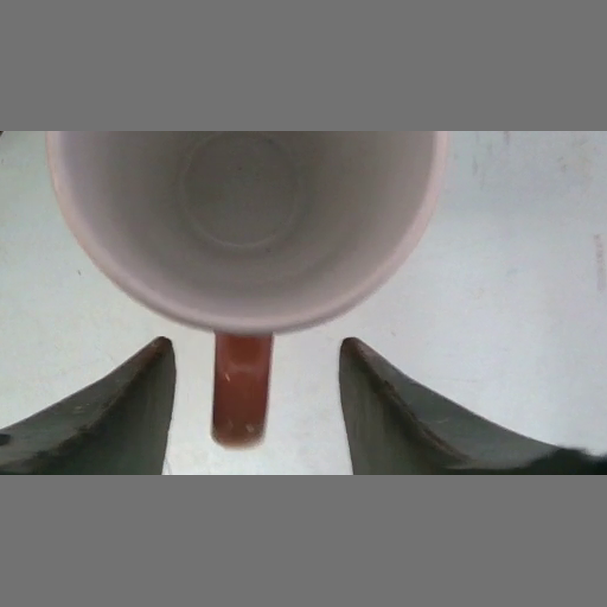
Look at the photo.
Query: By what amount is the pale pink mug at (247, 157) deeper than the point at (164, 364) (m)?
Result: It's 0.057 m deeper.
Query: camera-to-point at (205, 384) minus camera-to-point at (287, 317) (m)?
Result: Roughly 0.112 m farther from the camera.
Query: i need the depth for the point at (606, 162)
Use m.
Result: Roughly 0.232 m from the viewpoint.
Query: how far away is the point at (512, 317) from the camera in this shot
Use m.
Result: It's about 0.232 m away.
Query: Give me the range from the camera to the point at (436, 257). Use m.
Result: I'd estimate 0.225 m.
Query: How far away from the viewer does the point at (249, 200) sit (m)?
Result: Somewhere near 0.195 m.
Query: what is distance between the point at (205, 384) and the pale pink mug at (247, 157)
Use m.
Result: It's about 0.094 m.
